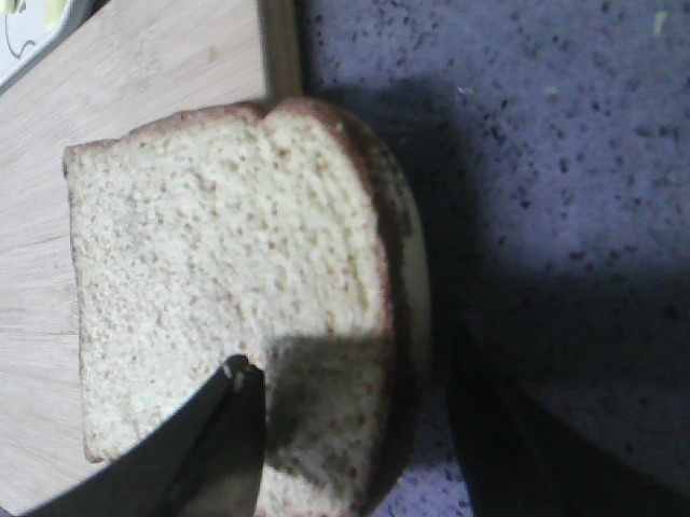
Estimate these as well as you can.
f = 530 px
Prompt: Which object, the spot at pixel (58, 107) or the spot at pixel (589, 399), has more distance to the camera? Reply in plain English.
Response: Of the spot at pixel (58, 107) and the spot at pixel (589, 399), the more remote from the camera is the spot at pixel (58, 107).

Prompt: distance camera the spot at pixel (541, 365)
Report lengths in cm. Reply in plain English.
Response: Relative to the camera, the spot at pixel (541, 365) sits at a depth of 12.3 centimeters.

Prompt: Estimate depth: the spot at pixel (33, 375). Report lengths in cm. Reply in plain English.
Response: The camera is separated from the spot at pixel (33, 375) by 27.9 centimeters.

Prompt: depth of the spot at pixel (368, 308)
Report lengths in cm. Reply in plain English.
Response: The spot at pixel (368, 308) has a depth from the camera of 11.2 centimeters.

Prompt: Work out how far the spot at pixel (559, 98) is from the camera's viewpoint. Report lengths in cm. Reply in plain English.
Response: The distance from the camera to the spot at pixel (559, 98) comes out to 11.8 centimeters.

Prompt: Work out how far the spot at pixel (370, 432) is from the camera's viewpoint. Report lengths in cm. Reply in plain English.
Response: The distance between the lens and the spot at pixel (370, 432) is 11.3 centimeters.

